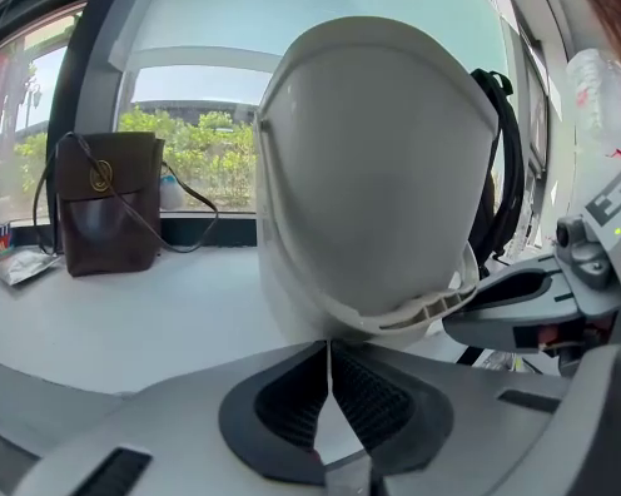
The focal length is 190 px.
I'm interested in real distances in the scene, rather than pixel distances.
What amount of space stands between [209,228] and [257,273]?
0.388ft

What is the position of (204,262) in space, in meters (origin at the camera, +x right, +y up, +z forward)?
(-0.162, -0.022, 0.272)

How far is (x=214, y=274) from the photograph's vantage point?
0.246 m

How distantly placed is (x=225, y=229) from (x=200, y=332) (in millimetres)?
210

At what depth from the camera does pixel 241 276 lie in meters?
0.256

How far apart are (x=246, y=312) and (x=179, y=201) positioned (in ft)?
0.680

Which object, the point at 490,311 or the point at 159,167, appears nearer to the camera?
the point at 490,311

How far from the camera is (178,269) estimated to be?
238 millimetres

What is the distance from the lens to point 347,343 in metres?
0.094

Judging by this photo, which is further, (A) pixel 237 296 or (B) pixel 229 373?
(A) pixel 237 296

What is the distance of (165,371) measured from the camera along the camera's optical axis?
11.0cm

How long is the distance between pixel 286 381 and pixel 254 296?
0.167 metres

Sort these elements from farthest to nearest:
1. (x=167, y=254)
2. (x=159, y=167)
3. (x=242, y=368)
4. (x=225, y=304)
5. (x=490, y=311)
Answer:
(x=167, y=254)
(x=159, y=167)
(x=225, y=304)
(x=490, y=311)
(x=242, y=368)

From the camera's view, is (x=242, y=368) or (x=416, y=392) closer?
(x=416, y=392)

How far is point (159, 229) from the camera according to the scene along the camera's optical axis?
0.251 m

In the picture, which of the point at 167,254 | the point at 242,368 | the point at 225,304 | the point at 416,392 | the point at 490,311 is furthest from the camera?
the point at 167,254

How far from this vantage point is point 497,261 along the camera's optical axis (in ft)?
1.352

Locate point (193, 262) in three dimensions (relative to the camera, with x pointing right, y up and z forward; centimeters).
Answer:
(-17.8, -2.2, 26.5)

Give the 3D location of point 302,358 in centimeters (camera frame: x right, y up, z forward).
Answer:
(-0.4, -5.1, 8.0)

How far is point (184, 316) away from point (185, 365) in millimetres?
58

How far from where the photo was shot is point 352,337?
97 millimetres

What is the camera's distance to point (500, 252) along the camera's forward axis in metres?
0.384

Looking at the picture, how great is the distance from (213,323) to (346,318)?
14.2cm
